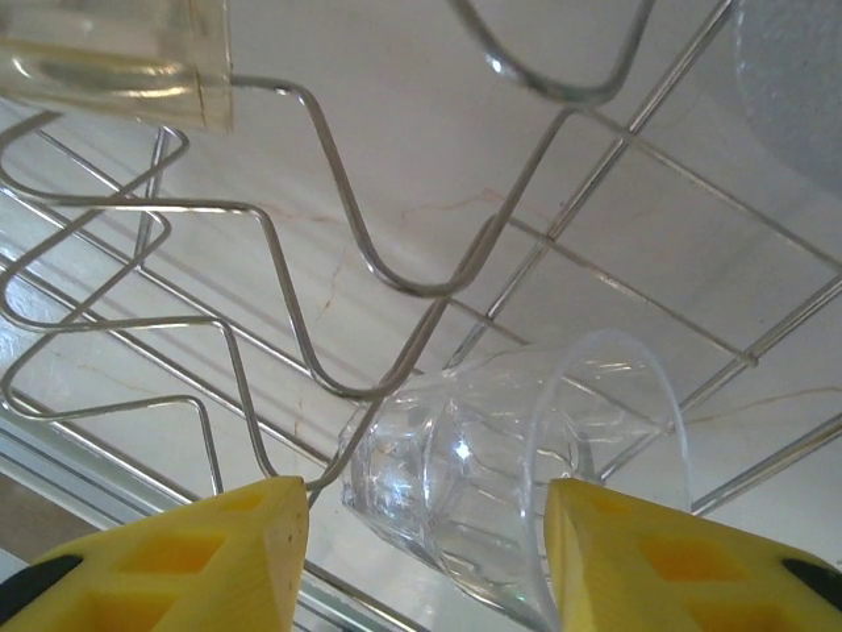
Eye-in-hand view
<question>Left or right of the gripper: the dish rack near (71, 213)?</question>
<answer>left</answer>
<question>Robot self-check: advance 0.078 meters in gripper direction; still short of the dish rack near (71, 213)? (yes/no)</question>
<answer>yes</answer>
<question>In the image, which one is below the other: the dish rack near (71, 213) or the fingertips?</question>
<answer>the fingertips</answer>
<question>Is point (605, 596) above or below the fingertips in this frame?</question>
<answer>below</answer>
